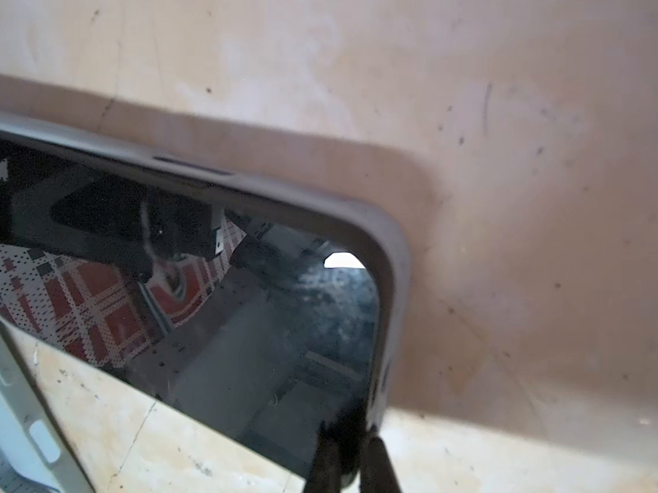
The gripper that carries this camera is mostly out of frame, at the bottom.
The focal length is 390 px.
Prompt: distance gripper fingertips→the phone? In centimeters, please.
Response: around 5.1 centimeters

